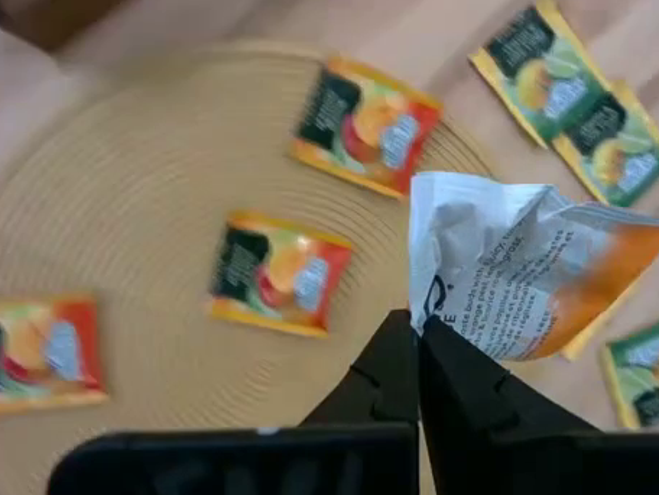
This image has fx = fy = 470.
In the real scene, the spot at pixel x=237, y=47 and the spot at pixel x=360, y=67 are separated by 7.1 cm, point to point.
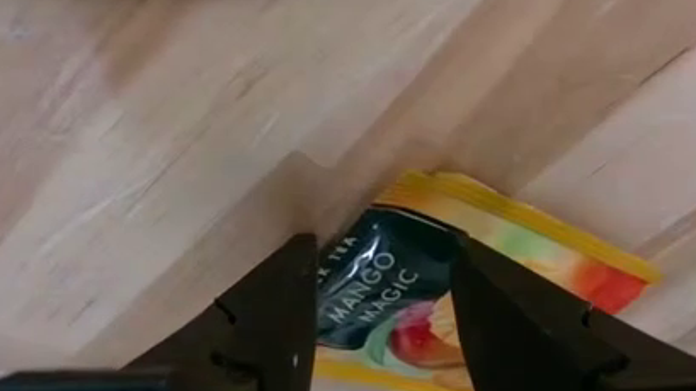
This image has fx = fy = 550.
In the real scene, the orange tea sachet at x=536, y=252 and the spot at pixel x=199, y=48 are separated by 8.1 cm, point to point.
